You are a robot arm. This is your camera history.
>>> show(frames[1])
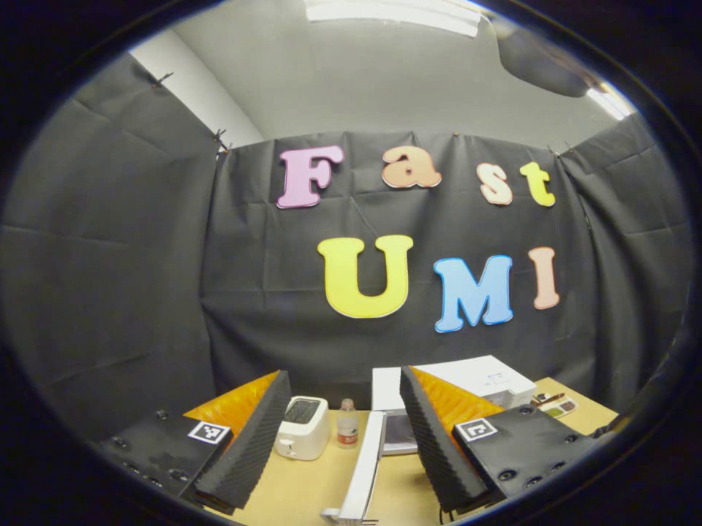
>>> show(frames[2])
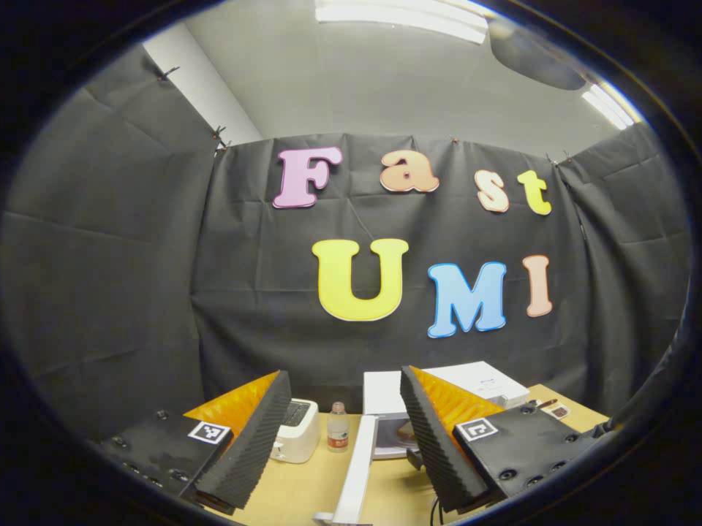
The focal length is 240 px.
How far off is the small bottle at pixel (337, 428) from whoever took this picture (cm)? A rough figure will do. Maybe 50 centimeters.
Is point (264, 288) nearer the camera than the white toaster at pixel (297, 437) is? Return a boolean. False
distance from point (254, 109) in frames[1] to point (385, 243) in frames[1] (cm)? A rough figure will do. 256 centimeters or so.
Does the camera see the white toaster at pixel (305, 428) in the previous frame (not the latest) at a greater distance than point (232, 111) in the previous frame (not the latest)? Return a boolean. False
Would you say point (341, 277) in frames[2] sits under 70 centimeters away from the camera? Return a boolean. False
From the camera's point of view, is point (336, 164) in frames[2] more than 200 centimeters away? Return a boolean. False
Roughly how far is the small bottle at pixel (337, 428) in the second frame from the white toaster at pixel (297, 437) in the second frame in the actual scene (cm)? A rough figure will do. Somewhere around 13 centimeters.
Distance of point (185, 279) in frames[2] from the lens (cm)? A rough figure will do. Somewhere near 76 centimeters.
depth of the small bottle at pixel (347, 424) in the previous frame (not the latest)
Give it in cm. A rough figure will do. 51 centimeters or so.
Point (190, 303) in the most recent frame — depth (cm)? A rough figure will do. That's 77 centimeters.
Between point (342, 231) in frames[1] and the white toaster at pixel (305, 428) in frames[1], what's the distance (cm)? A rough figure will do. Straight line: 78 centimeters.
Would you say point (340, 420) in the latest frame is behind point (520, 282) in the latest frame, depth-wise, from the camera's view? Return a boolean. False
